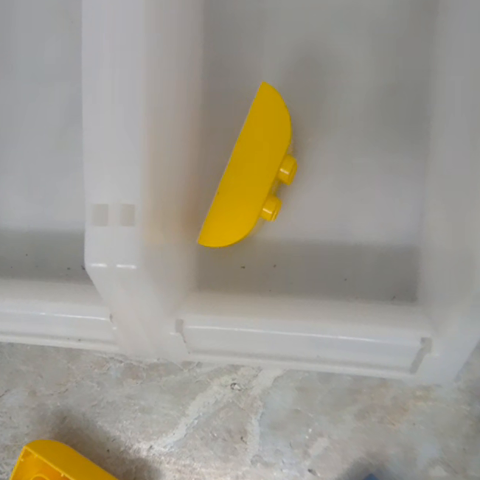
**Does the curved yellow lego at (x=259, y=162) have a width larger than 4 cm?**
nope

